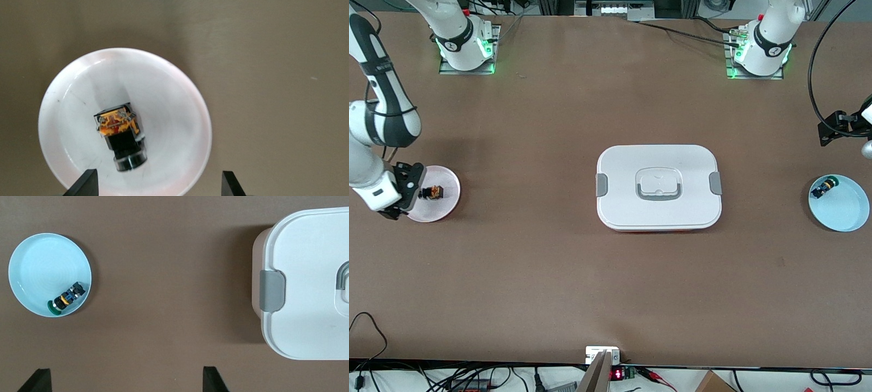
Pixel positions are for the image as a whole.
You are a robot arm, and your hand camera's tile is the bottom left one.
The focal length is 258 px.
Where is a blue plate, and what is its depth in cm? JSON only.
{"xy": [31, 266], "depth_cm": 56.3}
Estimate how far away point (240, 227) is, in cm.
52.2
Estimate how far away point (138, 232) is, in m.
0.538
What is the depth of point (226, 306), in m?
0.550
